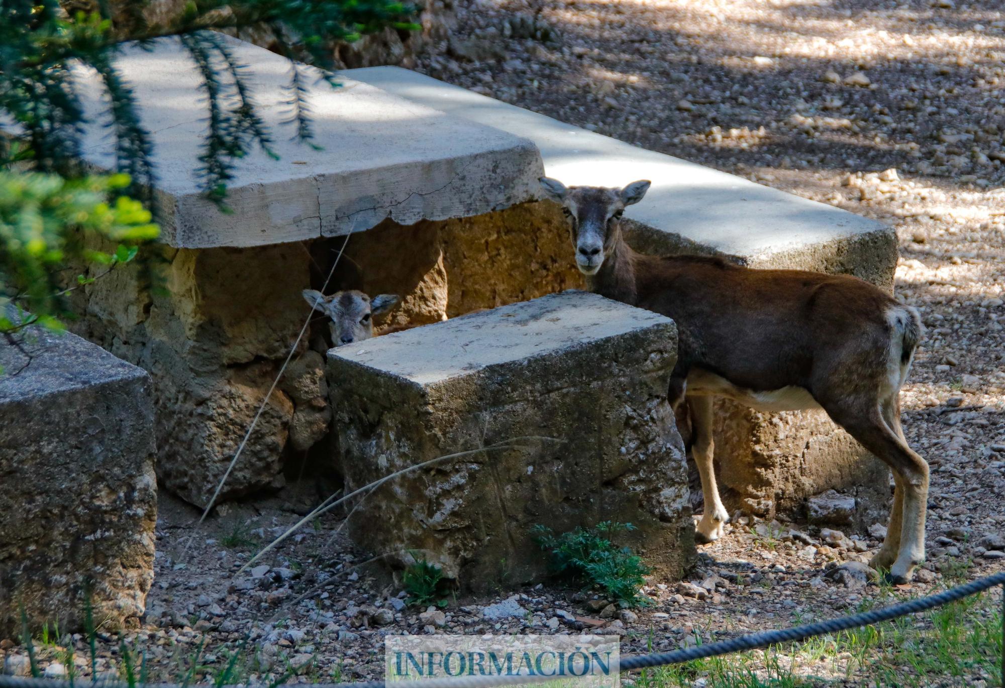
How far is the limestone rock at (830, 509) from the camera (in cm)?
1279.7
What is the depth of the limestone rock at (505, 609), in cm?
1000.8
